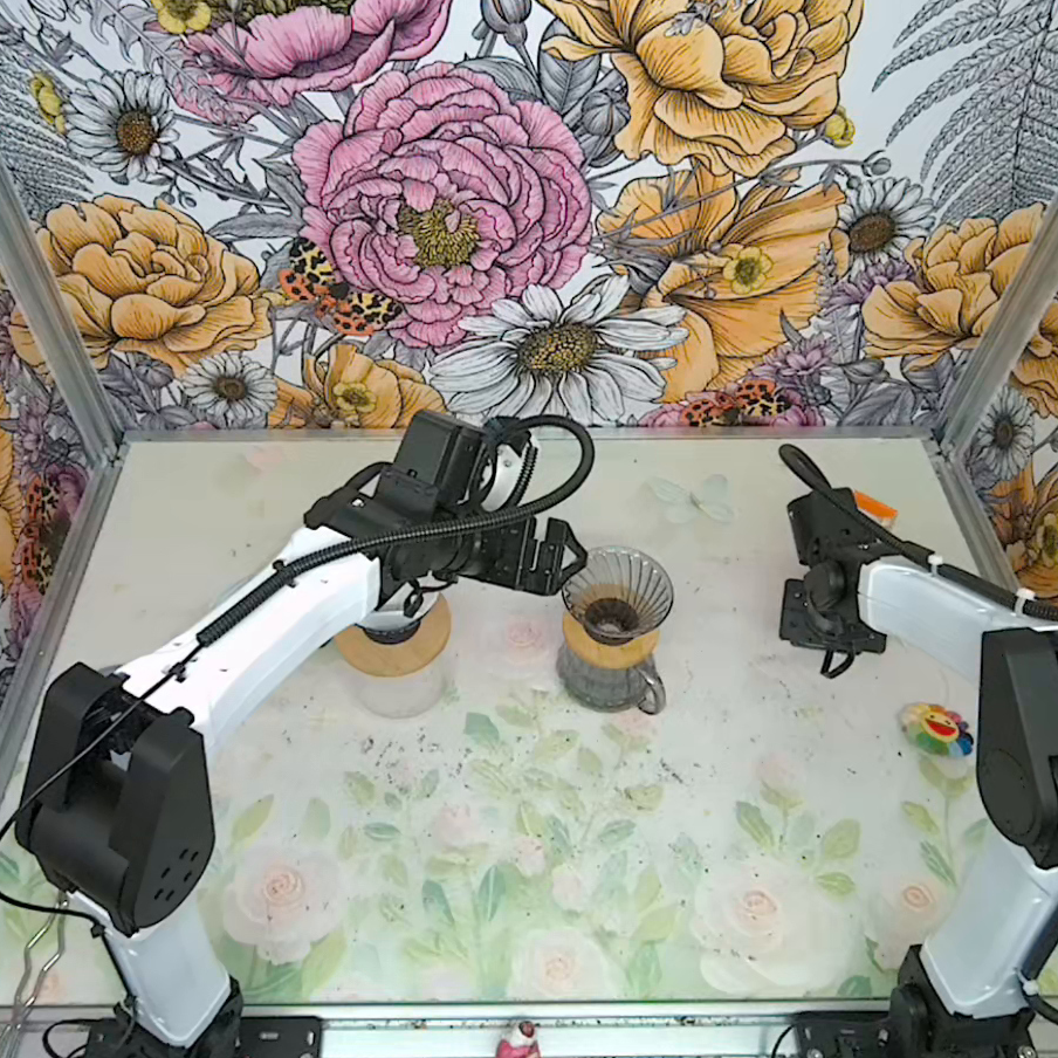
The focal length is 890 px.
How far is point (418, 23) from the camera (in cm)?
87.2
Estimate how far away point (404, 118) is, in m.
0.945
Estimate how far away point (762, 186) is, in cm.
100.3
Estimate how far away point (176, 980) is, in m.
0.589
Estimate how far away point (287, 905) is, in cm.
84.0
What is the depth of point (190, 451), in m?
1.240
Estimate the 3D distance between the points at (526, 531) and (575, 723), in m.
0.303
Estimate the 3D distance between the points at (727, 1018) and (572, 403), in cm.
76.2
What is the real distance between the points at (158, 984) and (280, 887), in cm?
27.8
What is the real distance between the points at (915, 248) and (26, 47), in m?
0.994
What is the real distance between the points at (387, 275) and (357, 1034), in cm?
81.0
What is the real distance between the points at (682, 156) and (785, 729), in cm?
63.6
